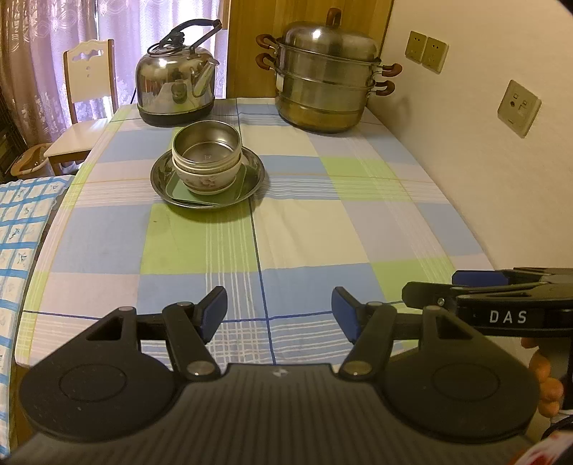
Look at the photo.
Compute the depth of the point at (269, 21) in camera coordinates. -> From where the picture was taken, the point at (269, 21) is about 0.62 m away.
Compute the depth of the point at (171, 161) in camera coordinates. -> From where the picture was taken, the point at (171, 161) is about 0.49 m away.
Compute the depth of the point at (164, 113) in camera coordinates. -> From where the picture was taken, the point at (164, 113) is about 0.60 m away.
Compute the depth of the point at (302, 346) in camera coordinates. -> From where the picture was taken, the point at (302, 346) is about 0.31 m away.
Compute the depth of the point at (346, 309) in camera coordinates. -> From where the picture was taken, the point at (346, 309) is about 0.12 m away.
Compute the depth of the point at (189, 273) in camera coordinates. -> From where the picture was taken, the point at (189, 273) is about 0.36 m away.
